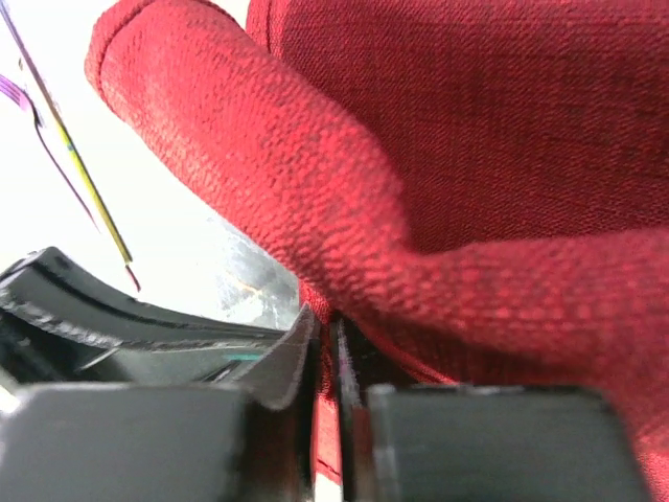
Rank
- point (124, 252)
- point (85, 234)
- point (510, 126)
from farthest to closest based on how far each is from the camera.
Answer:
point (85, 234) > point (124, 252) > point (510, 126)

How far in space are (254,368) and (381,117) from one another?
0.302 feet

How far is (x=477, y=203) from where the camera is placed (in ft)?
0.434

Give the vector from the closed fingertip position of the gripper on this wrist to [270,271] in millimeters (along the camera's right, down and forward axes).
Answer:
(-29, -11, 56)

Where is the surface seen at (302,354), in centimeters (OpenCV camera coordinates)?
(-0.7, 2.3, 9.4)

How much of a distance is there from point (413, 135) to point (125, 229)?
24.5cm

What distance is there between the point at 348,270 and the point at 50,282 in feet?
0.377

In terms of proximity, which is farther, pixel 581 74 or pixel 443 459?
pixel 581 74

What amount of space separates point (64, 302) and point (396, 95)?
136 mm

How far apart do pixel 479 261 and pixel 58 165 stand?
0.359 meters

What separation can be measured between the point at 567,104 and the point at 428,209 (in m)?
0.051

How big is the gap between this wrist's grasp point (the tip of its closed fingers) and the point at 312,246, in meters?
0.044

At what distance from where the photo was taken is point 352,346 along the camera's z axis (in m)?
0.098

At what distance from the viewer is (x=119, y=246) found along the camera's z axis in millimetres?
319

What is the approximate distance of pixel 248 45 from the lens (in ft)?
0.396

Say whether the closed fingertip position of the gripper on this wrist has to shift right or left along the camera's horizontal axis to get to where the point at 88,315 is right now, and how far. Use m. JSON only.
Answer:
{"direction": "left", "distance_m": 0.088}

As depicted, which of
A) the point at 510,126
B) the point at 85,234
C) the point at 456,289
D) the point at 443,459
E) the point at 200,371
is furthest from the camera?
the point at 85,234

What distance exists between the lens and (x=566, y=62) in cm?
10.2

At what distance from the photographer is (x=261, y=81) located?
11.5 centimetres

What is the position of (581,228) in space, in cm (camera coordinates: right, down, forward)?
(7.5, -0.7, 12.1)

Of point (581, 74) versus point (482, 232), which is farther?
point (482, 232)

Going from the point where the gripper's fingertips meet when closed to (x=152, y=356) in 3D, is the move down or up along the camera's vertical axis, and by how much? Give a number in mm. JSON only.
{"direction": "down", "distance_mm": 19}

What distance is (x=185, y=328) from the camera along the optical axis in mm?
172

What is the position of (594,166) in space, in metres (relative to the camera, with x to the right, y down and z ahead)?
(0.072, -0.024, 0.112)

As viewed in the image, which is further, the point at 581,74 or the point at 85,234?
the point at 85,234

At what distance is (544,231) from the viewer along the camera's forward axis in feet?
0.411

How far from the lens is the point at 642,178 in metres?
0.106
